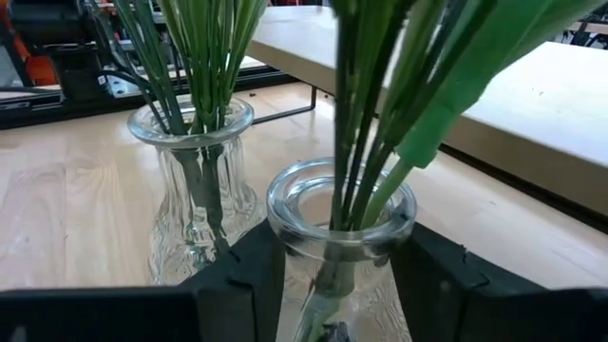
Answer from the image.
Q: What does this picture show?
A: A dark gripper is positioned around a clear glass vase of green stems, with a second similar vase behind it on a wooden surface.
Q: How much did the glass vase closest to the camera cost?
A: Can't tell from the photo.
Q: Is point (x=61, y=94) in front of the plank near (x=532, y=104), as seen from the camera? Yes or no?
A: no
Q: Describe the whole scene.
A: Two clear glass vases holding green stems stand on a light wooden surface, with dark gripper fingers on either side of the nearer one. A raised pale board or shelf runs along the right. Dark equipment and a bit of orange can be seen in the background at the upper left.
